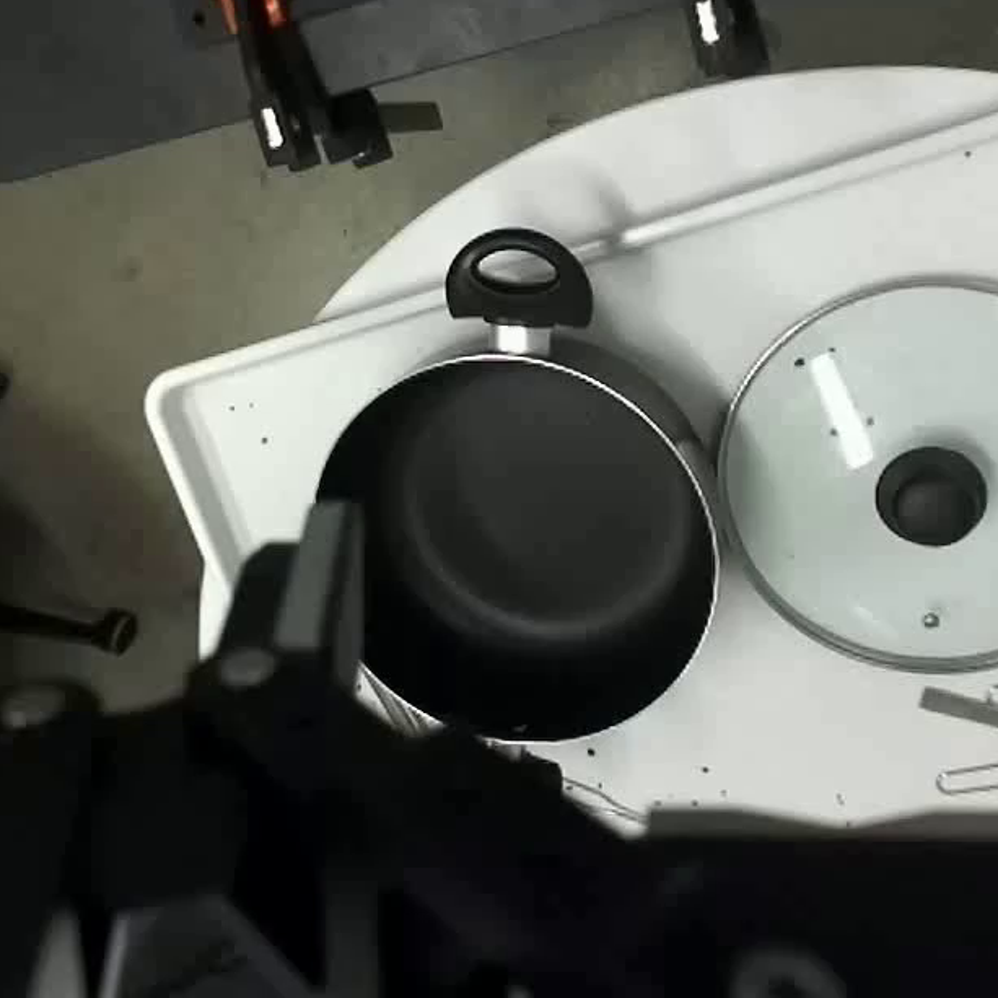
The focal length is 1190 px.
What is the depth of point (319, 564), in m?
0.138
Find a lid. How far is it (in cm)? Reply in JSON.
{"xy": [945, 409], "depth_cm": 70.8}
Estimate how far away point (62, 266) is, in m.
1.837
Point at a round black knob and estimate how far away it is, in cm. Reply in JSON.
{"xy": [930, 487], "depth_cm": 65.7}
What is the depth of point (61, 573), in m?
2.035
